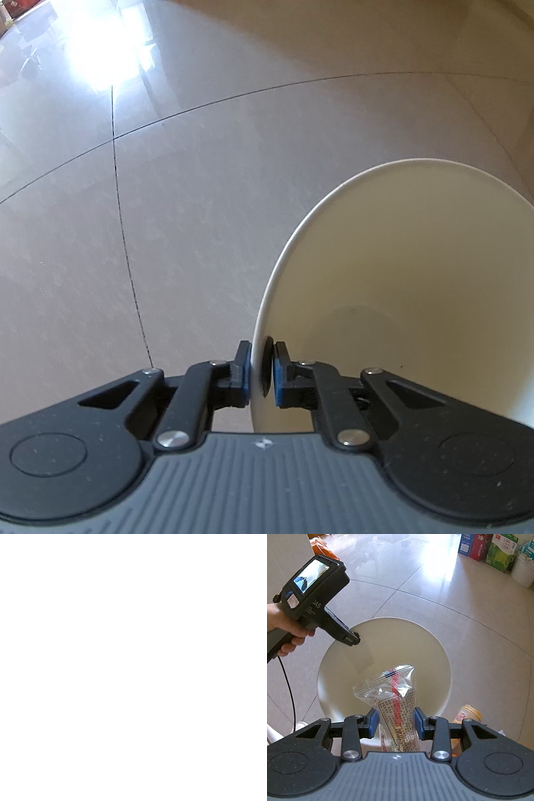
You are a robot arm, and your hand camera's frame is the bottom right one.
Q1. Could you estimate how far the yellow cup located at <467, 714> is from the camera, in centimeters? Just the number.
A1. 41.2

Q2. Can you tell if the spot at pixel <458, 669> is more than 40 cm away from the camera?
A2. Yep.

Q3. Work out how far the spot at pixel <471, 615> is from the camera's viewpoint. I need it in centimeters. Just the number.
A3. 63.5

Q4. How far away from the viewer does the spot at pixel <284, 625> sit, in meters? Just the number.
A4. 0.130

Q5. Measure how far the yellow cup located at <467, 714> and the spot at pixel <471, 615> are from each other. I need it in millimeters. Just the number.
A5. 464

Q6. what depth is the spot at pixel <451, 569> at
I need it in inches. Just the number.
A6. 30.6

